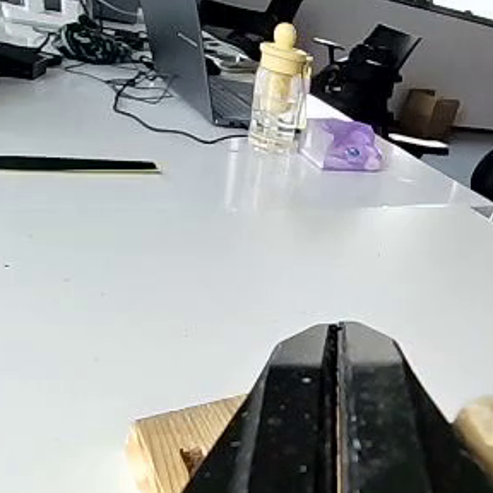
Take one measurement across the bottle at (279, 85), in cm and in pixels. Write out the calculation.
Actual span ≈ 8.8 cm
Edges: (253, 83), (308, 89)
Apparent span = sqrt((308 - 253)^2 + (89 - 83)^2) = 55 px
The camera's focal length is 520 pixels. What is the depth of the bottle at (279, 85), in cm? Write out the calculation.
Depth = focal length * actual span / apparent span = 520 * 8.8 / 55 = 83.2 cm
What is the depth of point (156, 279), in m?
0.48
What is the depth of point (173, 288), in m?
0.48
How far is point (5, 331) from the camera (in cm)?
37.5
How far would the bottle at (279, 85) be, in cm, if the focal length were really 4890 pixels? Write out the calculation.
Depth = focal length * actual span / apparent span = 4890 * 8.8 / 55 = 782.4 cm
